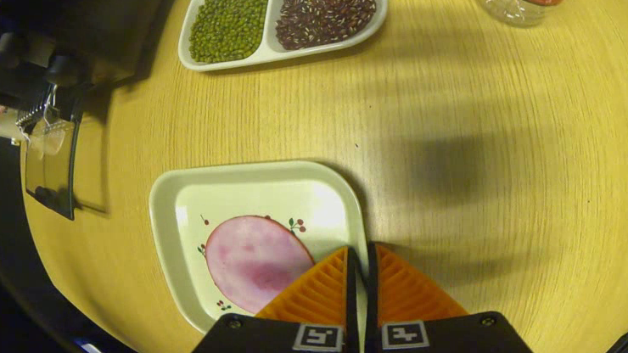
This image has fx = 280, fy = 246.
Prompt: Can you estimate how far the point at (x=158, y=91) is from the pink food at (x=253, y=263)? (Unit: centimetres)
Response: About 17.2 cm

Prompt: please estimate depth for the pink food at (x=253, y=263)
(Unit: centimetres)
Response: About 15.9 cm

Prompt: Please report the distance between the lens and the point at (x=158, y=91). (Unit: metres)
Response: About 0.195 m

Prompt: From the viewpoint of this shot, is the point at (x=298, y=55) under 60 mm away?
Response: No

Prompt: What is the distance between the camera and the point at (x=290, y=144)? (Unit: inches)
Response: About 6.2 in

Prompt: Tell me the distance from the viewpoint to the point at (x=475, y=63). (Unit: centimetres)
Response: About 12.3 cm

